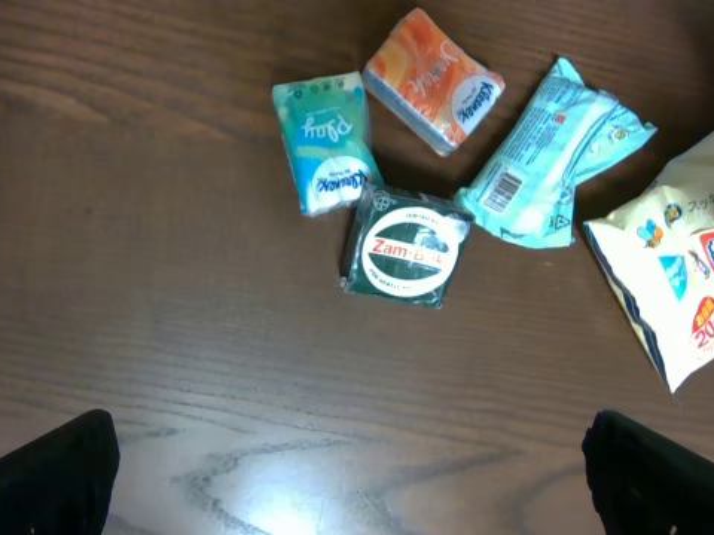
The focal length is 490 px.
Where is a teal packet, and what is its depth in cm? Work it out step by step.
Pixel: (577, 133)
Opposite edges: (500, 237), (607, 94)
Size in the image = √((607 - 500)² + (237 - 94)²) = 179 px
Physical size ≈ 10.7 cm
Depth = focal length · physical size / size in the image = 490 · 10.7 / 179 = 29.3 cm
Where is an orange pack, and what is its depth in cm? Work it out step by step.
Pixel: (439, 89)
Opposite edges: (385, 42), (479, 123)
Size in the image = √((479 - 385)² + (123 - 42)²) = 124 px
Physical size ≈ 7.3 cm
Depth = focal length · physical size / size in the image = 490 · 7.3 / 124 = 28.8 cm
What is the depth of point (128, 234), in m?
0.292
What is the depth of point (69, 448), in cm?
8.4
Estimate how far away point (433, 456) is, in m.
0.318
